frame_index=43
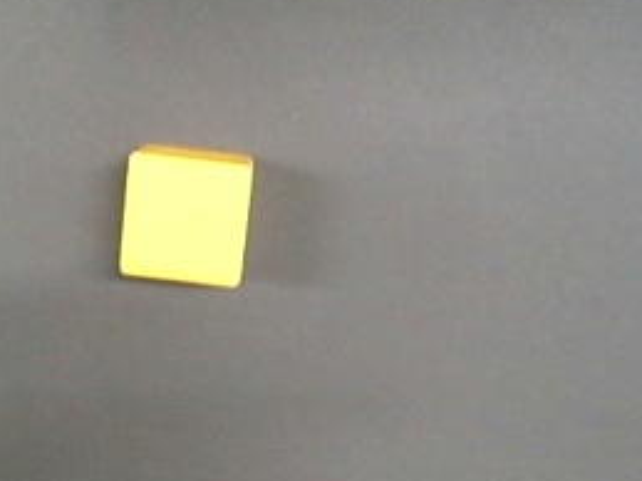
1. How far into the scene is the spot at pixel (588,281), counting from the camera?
17.9 inches
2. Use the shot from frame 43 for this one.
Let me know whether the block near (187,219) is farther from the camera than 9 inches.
Yes
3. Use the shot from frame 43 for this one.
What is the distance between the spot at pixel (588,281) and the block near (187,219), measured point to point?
7.6 inches
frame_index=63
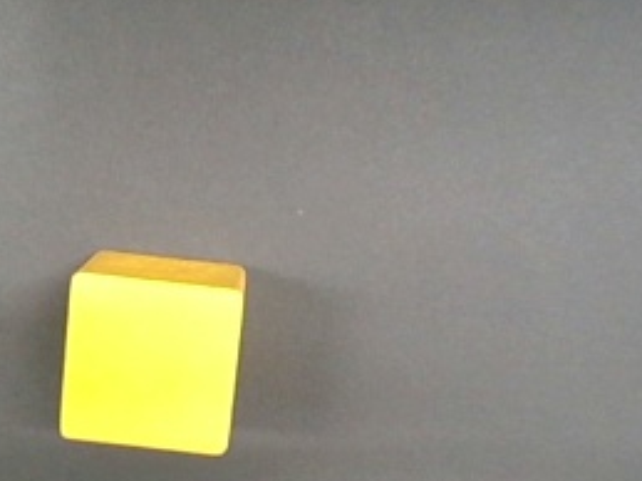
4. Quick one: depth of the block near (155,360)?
10.5 inches
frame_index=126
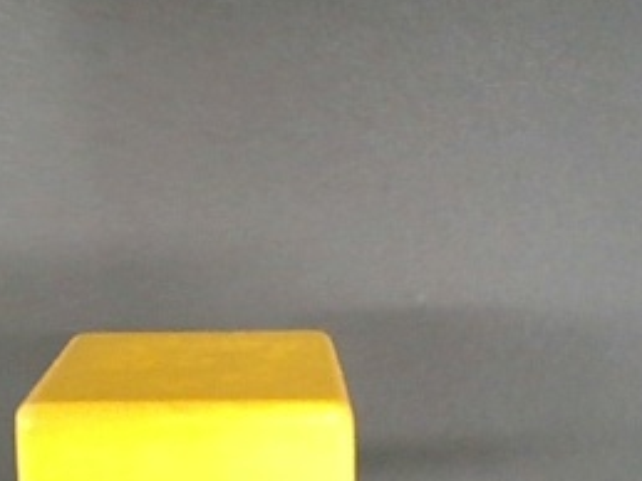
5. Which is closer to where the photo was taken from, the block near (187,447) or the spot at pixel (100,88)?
The block near (187,447)
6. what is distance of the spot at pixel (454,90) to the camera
9.8 inches
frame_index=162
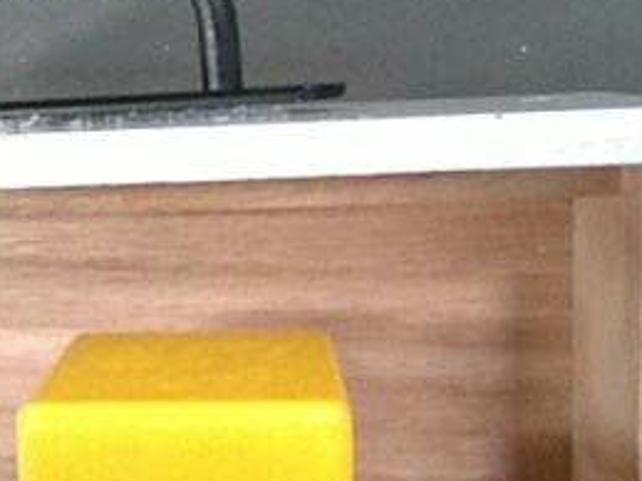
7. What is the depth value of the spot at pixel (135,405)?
5.3 inches
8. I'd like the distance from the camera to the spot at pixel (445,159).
6.1 inches
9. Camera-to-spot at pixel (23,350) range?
9.2 inches
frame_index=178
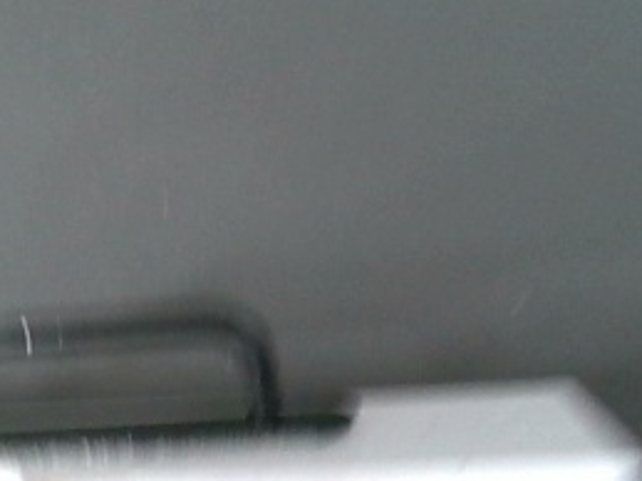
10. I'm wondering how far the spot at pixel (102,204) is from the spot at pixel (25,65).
2.7 inches
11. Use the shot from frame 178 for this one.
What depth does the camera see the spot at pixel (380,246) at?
15.8 inches
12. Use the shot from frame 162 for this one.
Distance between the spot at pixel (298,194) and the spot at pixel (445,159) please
2.5 inches
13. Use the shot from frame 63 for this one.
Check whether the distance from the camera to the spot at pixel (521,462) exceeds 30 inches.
No
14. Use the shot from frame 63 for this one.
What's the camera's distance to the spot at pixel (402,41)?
12.5 inches
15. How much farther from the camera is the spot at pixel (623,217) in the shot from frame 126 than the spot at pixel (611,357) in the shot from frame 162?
2.1 inches
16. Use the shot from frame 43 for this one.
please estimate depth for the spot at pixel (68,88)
16.6 inches
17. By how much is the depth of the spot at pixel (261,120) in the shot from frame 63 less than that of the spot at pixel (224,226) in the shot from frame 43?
2.7 inches
